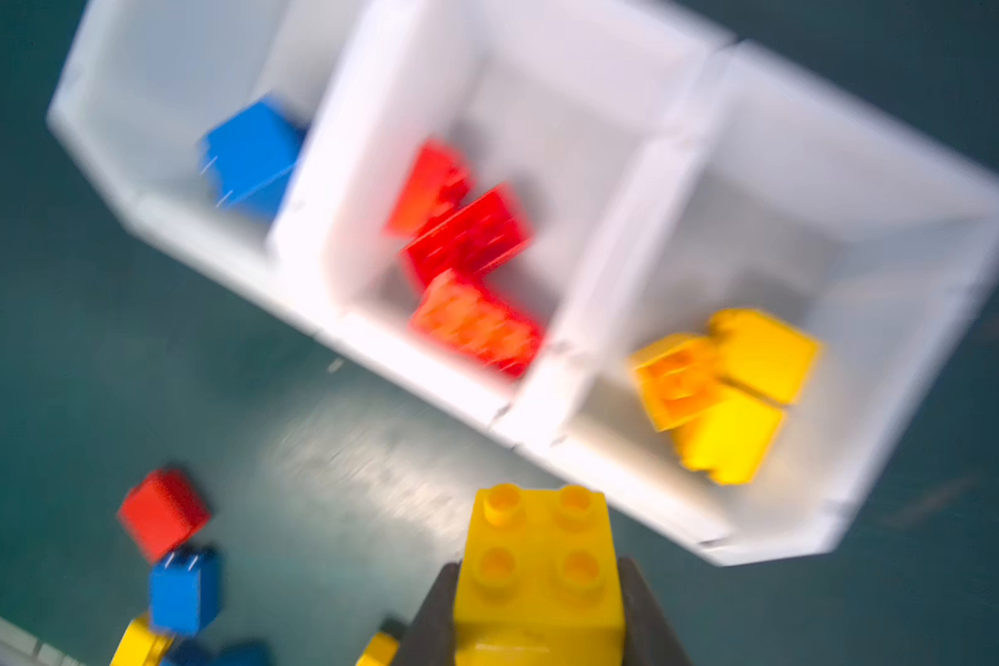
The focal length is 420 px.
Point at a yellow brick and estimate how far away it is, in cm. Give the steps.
Location: (539, 608)
Edge pixels: (454, 614), (622, 615)
Span in the image = √((622 - 454)² + (615 - 614)²) = 168 px
Physical span ≈ 3.0 cm
Depth = focal length · physical span / span in the image = 420 · 3.0 / 168 = 7.5 cm
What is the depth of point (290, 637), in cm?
27.3
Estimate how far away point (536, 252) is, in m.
0.239
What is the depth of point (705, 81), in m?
0.157
